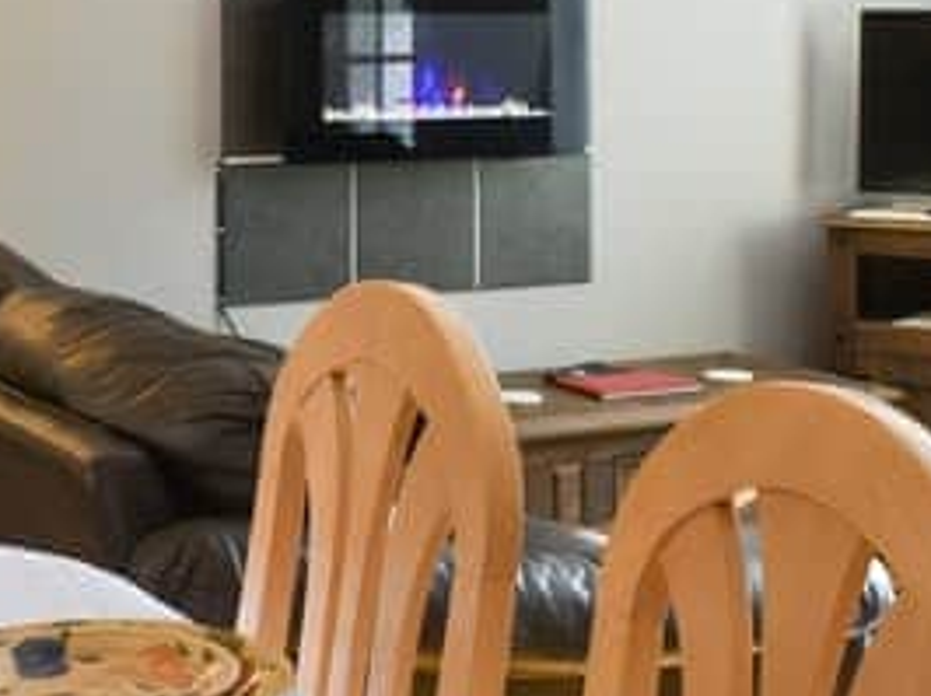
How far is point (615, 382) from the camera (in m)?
4.891
